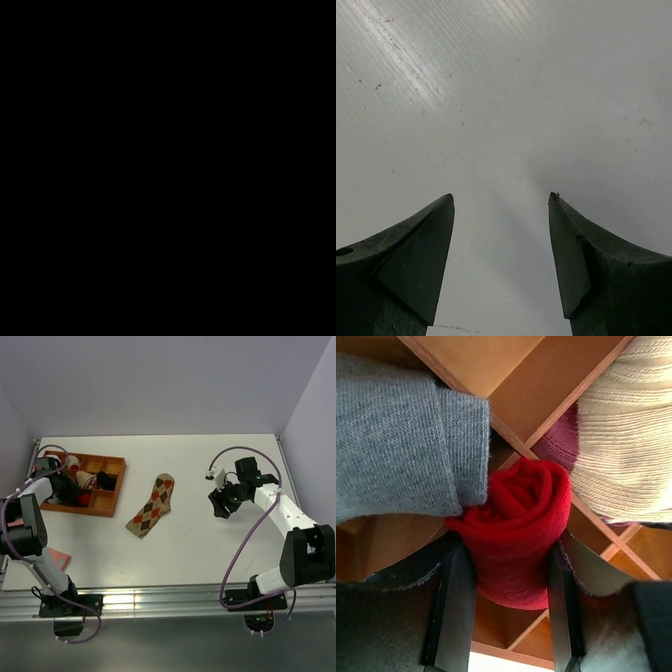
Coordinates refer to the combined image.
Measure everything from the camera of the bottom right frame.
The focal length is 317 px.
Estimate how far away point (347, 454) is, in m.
0.08
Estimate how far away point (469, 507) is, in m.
0.10
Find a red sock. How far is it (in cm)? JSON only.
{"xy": [520, 515], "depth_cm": 10.1}
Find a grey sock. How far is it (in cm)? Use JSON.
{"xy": [359, 446], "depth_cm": 8.1}
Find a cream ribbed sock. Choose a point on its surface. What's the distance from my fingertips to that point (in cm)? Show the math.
Where the fingertips would meet: at (514, 518), depth ≈ 14.9 cm
Cream ribbed sock: at (644, 422), depth ≈ 12.2 cm
Ahead = object depth - fingertip depth = 12.2 - 14.9 = -2.7 cm
Right of the fingertips ≈ 5.1 cm
Down from the fingertips ≈ -4.0 cm
Distance = sqrt(ahead^2 + right^2 + down^2) = sqrt((-2.7)^2 + 5.1^2 + (-4.0)^2) = 7.0 cm
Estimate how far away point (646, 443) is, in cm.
12.4
